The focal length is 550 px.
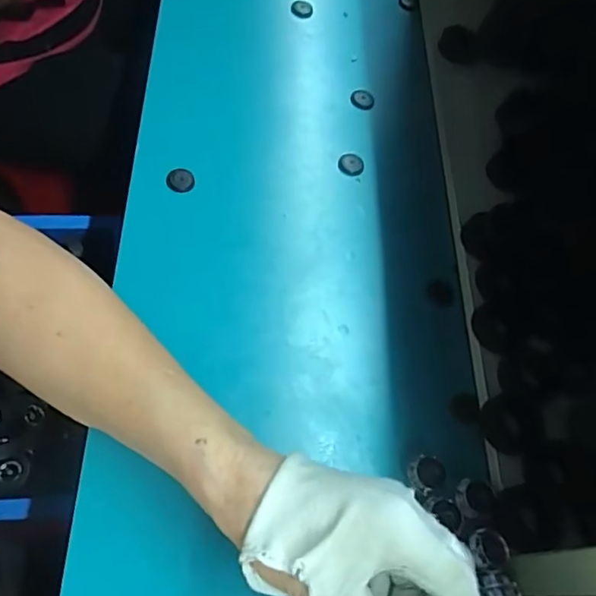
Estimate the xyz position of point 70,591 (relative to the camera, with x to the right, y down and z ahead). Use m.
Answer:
(-0.124, 0.161, 0.289)

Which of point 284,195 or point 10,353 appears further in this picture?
point 284,195

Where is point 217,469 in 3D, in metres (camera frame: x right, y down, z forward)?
(-0.038, 0.082, 0.257)

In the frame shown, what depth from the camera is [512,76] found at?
50.2cm

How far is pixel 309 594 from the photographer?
0.783 ft

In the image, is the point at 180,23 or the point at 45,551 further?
the point at 180,23

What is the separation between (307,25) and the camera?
0.53 meters

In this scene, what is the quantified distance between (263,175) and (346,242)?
3.45 inches

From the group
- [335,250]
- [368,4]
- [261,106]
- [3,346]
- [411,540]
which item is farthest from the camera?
[368,4]

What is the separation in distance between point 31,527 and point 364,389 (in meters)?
0.32

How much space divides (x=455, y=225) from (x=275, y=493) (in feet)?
0.89

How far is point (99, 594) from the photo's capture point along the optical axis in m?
0.29

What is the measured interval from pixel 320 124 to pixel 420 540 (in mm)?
350

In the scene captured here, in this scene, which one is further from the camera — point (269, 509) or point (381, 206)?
point (381, 206)

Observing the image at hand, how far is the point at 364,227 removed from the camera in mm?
429

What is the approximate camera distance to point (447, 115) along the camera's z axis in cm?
49.5

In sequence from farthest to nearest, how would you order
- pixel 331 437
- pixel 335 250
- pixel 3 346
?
pixel 335 250
pixel 331 437
pixel 3 346

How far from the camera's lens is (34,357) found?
0.30 metres

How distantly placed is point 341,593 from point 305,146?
13.40 inches

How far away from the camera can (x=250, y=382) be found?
359 millimetres

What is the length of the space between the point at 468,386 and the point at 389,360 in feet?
0.18

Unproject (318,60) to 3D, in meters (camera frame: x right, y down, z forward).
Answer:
(0.018, -0.220, 0.517)

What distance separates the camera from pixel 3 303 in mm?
297
